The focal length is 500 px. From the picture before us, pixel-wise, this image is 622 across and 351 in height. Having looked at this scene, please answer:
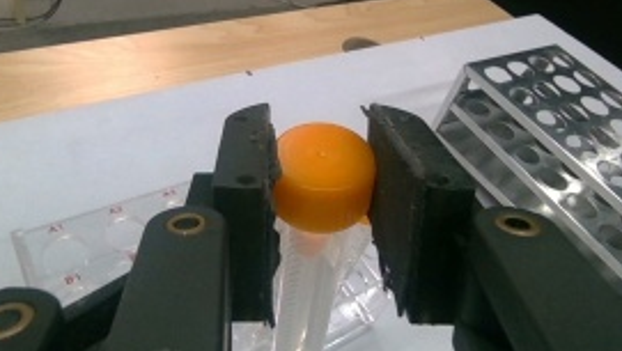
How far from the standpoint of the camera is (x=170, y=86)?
396 mm

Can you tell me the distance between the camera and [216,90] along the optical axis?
0.375m

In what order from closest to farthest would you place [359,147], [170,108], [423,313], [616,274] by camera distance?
[423,313] → [359,147] → [616,274] → [170,108]

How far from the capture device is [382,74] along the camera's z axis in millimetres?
441

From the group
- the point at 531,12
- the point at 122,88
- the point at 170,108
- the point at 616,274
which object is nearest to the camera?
the point at 616,274

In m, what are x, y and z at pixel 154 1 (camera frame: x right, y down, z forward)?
(-0.538, -0.600, 1.639)

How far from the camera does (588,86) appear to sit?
359mm

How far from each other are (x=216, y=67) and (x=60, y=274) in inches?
10.99

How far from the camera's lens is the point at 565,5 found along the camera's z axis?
1192mm

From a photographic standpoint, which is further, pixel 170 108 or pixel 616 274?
pixel 170 108

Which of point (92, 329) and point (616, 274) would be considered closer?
point (92, 329)

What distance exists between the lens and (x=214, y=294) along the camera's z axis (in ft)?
0.192

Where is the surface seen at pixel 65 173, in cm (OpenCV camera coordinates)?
(-15.0, -0.1, 29.2)

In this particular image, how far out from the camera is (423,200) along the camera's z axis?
0.264 feet

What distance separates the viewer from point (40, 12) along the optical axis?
4.743 feet

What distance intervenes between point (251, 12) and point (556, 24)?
96.7cm

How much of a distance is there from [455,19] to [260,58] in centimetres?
26.5

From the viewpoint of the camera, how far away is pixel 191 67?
0.417 metres

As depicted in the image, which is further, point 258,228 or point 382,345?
point 382,345

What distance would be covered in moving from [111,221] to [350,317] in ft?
0.455

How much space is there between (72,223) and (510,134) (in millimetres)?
279

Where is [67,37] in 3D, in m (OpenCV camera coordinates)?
(-0.730, -0.412, 1.410)
